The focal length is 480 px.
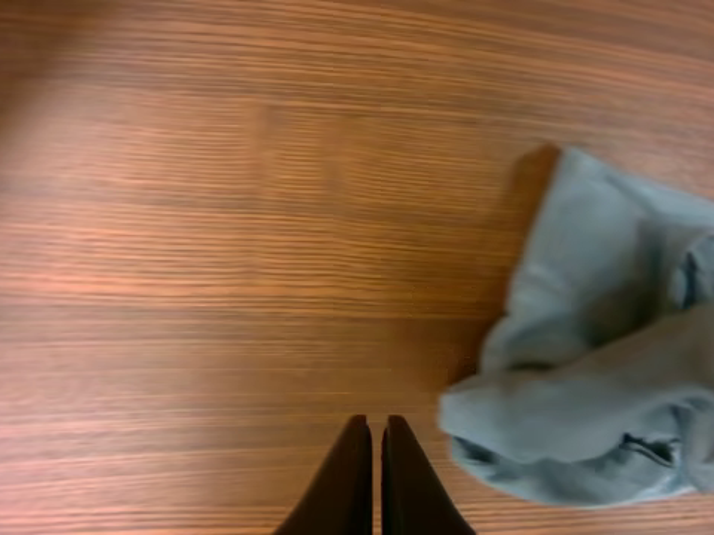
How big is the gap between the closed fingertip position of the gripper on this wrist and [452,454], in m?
0.21

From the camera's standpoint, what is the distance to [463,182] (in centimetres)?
25.0

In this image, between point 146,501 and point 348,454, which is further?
point 146,501

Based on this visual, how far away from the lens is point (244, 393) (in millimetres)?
263

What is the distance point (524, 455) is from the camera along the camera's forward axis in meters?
0.27

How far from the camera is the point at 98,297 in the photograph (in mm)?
240

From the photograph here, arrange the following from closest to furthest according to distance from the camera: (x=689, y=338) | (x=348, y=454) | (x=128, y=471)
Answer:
(x=348, y=454)
(x=689, y=338)
(x=128, y=471)

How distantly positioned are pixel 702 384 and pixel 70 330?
305mm

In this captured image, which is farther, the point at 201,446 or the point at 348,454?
the point at 201,446

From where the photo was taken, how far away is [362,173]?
242 mm

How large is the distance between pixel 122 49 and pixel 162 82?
0.80 inches

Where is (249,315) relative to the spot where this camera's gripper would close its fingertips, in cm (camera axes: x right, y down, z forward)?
(-5.9, -0.9, 15.7)

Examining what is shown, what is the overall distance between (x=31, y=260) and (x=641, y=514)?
40.8cm

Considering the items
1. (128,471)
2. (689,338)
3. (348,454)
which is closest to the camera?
(348,454)

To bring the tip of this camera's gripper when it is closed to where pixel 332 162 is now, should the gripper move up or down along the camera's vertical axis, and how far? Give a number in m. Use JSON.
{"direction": "up", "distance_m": 0.086}

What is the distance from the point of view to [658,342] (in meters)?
0.24

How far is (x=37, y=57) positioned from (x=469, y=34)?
19.3cm

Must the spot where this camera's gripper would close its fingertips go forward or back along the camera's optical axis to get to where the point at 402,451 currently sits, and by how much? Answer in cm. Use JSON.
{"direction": "back", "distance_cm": 1.9}

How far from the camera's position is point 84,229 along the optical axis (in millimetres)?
231

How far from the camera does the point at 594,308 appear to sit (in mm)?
275

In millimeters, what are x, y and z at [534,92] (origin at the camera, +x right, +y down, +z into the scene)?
(92, -90, 243)

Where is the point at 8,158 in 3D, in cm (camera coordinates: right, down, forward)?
(-15.3, -4.8, 21.9)

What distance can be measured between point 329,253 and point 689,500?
318 millimetres

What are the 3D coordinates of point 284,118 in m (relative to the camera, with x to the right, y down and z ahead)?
(-0.034, -0.071, 0.231)

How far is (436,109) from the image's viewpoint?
239 mm

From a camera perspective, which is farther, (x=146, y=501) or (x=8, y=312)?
(x=146, y=501)
